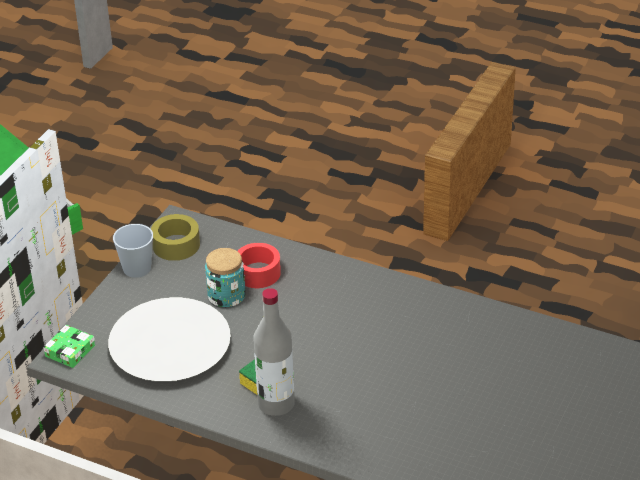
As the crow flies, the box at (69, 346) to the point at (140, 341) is 0.15 metres.
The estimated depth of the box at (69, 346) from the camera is 3.41 metres.
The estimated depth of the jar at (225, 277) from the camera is 3.47 metres.
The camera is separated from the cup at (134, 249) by 3.55 metres.
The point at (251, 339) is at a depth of 3.45 metres.
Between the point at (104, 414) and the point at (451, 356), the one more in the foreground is the point at (451, 356).
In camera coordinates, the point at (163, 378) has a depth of 3.34 metres.
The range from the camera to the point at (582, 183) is 5.04 metres.
